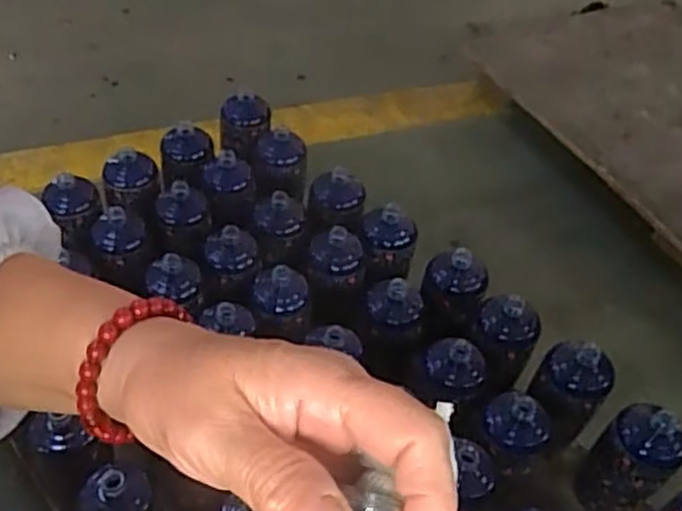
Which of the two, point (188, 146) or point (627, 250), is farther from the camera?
point (627, 250)

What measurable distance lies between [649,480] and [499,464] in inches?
6.87

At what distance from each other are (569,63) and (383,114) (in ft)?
1.41

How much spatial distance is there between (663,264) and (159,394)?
1.31 meters

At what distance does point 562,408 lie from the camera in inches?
36.95

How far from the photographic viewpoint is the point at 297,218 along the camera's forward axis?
1037 mm

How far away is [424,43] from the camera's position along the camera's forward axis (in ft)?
5.67

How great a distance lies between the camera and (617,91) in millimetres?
1719

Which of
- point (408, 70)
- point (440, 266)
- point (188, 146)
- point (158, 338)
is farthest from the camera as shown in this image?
point (408, 70)

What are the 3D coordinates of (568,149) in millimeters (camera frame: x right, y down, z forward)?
(440, -206, 1527)

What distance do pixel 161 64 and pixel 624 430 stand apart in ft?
4.34

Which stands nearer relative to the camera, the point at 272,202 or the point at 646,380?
the point at 272,202

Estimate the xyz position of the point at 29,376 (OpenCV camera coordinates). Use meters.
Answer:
(-0.125, 0.048, 0.288)

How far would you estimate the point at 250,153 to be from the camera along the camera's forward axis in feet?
3.81

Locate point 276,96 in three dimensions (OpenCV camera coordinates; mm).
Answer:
(-151, -360, 1698)

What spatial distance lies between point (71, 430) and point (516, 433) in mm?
487

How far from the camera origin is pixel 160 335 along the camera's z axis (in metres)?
0.27

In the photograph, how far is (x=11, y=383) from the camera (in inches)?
11.64

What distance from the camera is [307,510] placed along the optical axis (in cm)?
21.2

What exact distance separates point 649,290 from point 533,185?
0.32 metres

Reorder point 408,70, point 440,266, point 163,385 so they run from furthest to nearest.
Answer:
1. point 408,70
2. point 440,266
3. point 163,385

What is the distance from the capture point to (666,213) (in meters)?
1.40

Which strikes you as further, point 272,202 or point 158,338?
point 272,202
